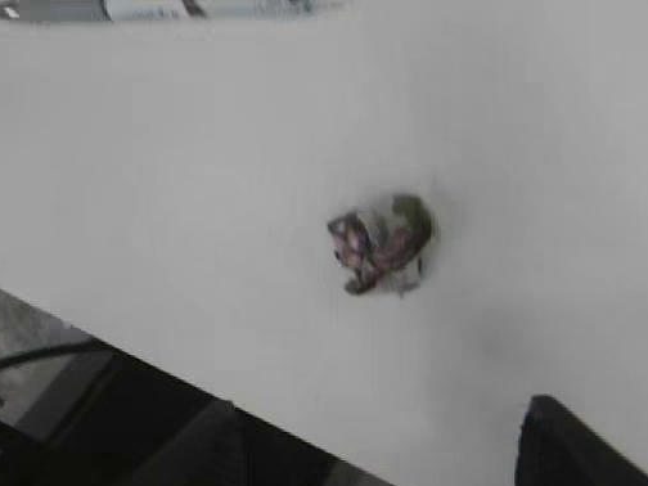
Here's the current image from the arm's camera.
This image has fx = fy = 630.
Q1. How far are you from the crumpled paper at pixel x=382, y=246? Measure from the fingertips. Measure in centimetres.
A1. 14.2

